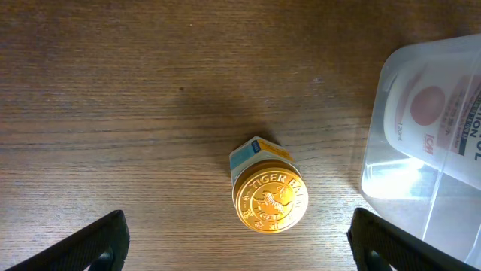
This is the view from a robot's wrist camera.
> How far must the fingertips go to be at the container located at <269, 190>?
Looks like 33 mm.
